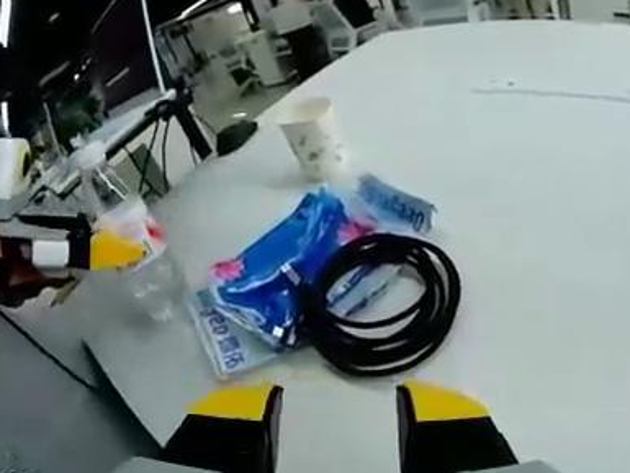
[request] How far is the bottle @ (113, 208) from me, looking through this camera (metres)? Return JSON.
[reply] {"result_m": 0.244}
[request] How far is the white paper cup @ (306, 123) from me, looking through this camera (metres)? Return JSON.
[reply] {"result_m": 0.352}
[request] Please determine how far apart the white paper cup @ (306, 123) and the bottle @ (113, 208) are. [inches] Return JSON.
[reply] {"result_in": 8.2}
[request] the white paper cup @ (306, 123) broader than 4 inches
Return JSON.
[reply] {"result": false}
